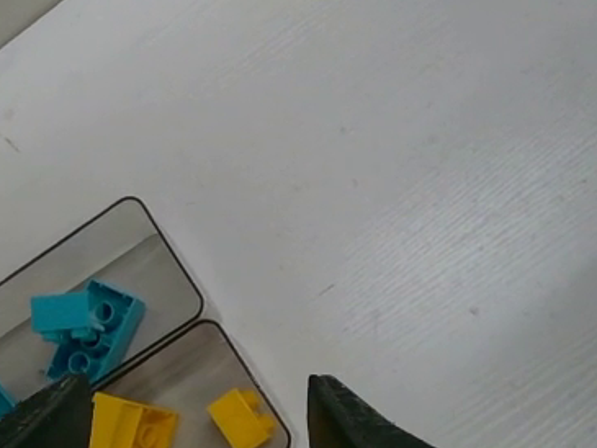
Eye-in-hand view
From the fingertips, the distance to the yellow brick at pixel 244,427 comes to 7.3 in.
